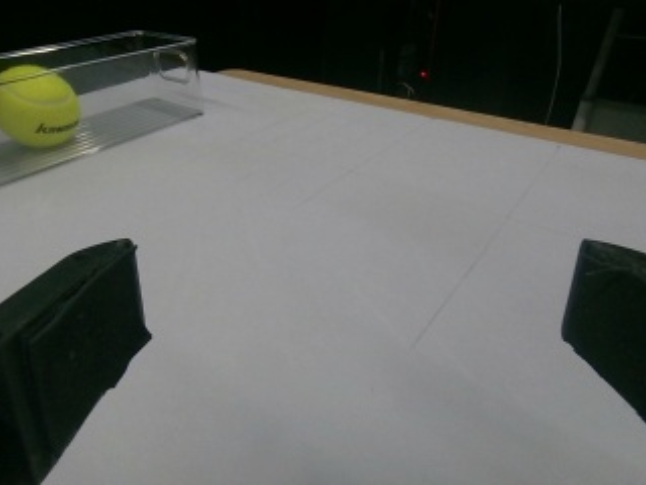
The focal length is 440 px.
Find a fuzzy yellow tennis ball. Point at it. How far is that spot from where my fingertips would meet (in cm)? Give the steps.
Where the fingertips would meet: pixel (350, 268), depth ≈ 11.2 cm
Fuzzy yellow tennis ball: pixel (33, 100), depth ≈ 32.7 cm
Forward = object depth - fingertip depth = 32.7 - 11.2 = 21.5 cm
Right of the fingertips ≈ -22.1 cm
Down from the fingertips ≈ -11.3 cm
Total distance = √(forward² + right² + down²) = √(21.5² + (-22.1)² + (-11.3)²) = 32.8 cm
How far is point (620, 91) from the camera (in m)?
1.319
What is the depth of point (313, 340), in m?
0.198
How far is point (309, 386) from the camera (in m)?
0.177
